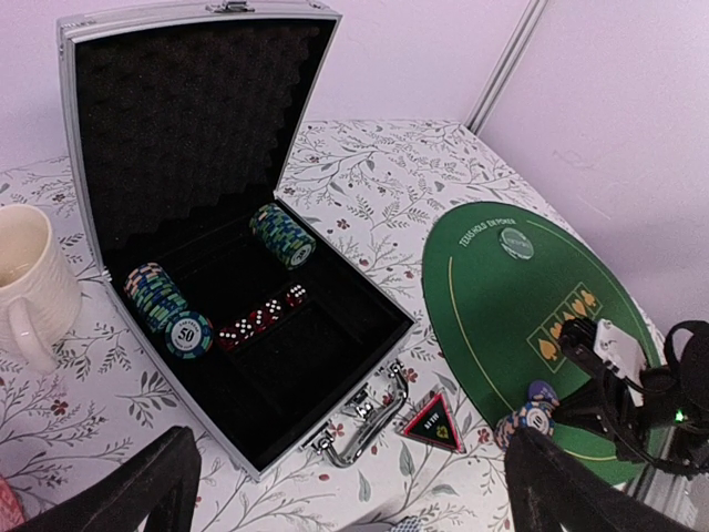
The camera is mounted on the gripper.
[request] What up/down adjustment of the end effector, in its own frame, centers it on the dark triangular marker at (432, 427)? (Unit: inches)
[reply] Go 7.1 in down.
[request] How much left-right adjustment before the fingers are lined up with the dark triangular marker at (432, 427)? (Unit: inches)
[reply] Estimate: 2.8 in to the right.
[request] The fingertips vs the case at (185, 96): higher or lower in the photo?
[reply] In the photo, the fingertips appear lower than the case at (185, 96).
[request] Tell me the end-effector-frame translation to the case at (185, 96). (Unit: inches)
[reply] It's 4.6 in to the left, 3.6 in up and 7.5 in forward in the gripper's frame.
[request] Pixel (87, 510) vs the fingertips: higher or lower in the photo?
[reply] Pixel (87, 510) is lower in the photo.
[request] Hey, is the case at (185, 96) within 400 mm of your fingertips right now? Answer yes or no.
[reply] Yes
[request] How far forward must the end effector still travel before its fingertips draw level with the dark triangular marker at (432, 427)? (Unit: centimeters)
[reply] 15.5 cm from the fingertips.
